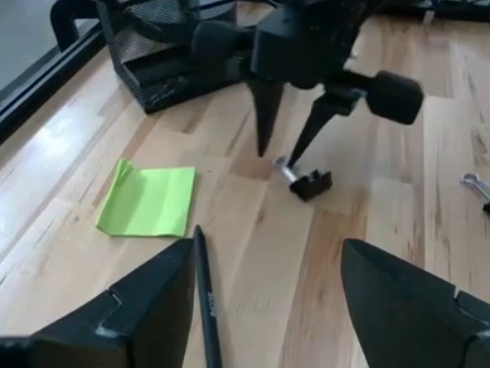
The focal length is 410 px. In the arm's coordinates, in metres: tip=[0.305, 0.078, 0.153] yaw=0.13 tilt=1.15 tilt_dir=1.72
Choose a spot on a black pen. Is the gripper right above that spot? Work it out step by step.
Black pen: at (208, 325)
Going straight down, the gripper lands: below the image
Offset right in the image ≈ -0.039 m
Offset up in the image ≈ 0.068 m
Image right, in the arm's axes = (cos(yaw), sin(yaw)) = (cos(0.13), sin(0.13)) = (0.992, 0.130)
Image up, in the arm's axes = (-sin(yaw), cos(yaw)) = (-0.130, 0.992)
Move = offset right × image right + offset up × image up = -0.039 × (0.992, 0.130) + 0.068 × (-0.130, 0.992) = (-0.048, 0.062) m
Target = tip + move = (0.305, 0.078) + (-0.048, 0.062) = (0.257, 0.140) m
Length of the move = √((-0.048)² + 0.062²) = 0.078 m
Lined up (within 0.02 m)? 0.078 ≥ 0.02, so no
